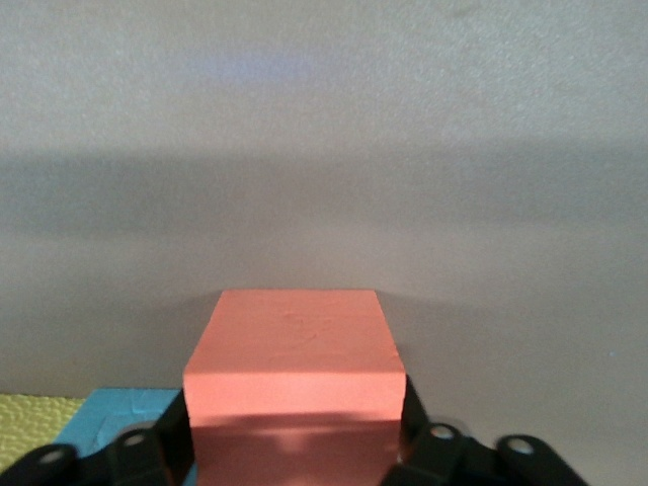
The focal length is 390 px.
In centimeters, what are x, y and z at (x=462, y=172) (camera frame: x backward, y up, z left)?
(-15.3, 2.8, -5.3)

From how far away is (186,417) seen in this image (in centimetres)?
12.8

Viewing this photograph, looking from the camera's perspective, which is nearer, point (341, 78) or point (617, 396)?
point (341, 78)

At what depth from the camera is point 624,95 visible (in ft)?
0.479

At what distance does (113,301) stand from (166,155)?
0.219 feet

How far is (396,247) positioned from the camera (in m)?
0.161

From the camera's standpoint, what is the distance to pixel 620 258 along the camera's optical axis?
0.165 m

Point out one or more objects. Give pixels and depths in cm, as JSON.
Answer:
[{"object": "orange block", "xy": [295, 379], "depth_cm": 10.8}]

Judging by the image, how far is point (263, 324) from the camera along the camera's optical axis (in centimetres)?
13.4

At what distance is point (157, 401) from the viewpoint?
0.169 meters

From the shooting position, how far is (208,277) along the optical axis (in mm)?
163

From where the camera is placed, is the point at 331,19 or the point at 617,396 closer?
the point at 331,19

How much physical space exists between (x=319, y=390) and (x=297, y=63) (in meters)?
0.111

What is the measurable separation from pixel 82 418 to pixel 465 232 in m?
0.173

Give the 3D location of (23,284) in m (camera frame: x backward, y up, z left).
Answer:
(-0.161, -0.016, 0.126)

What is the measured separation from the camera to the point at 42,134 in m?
0.145

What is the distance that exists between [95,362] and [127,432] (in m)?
0.077

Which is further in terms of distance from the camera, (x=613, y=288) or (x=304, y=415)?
(x=613, y=288)
